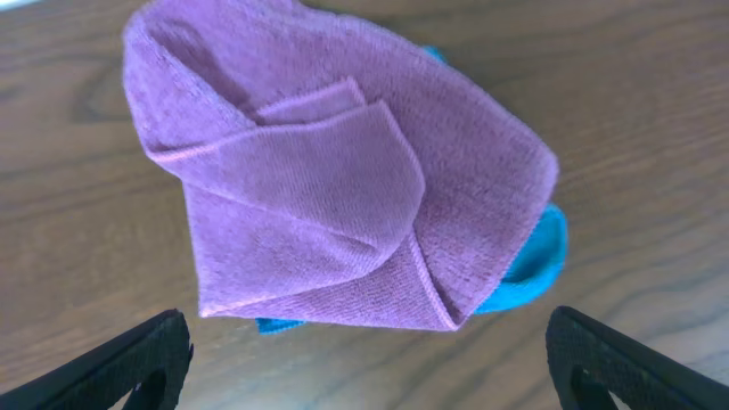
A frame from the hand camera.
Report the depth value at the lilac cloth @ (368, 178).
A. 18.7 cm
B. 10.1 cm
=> A
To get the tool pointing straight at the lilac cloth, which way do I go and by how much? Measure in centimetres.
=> 0.3 cm right; 0.5 cm up.
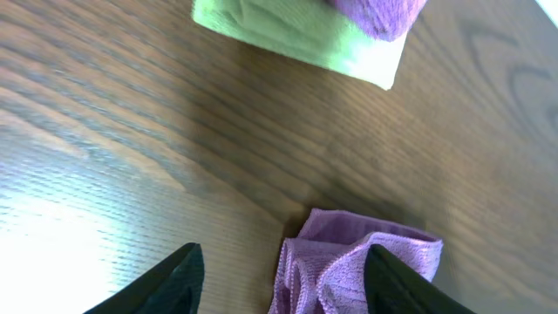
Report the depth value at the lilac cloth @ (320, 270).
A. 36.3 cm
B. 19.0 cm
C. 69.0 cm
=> B
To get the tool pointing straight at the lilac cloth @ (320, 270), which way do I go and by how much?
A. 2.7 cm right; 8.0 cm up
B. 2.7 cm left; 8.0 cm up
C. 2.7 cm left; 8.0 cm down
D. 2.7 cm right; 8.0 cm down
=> D
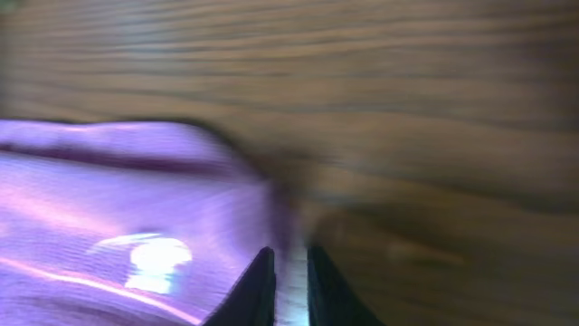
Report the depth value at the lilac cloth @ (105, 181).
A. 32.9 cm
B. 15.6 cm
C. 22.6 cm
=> B
